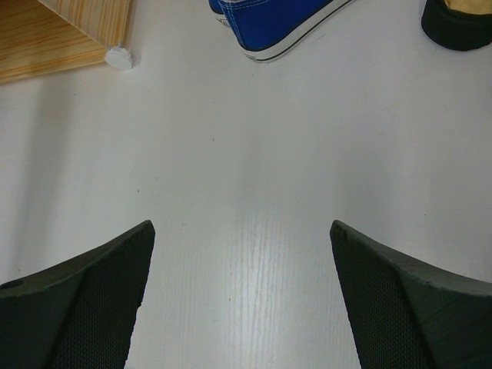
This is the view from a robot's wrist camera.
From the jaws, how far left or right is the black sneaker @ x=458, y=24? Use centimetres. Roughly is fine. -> Roughly 18 cm to the right.
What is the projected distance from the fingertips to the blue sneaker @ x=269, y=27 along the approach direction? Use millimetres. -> Around 239 mm to go.
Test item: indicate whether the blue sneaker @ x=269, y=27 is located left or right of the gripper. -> Right, as far as I can tell.
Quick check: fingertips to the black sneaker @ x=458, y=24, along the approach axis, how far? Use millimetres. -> 176 mm forward.
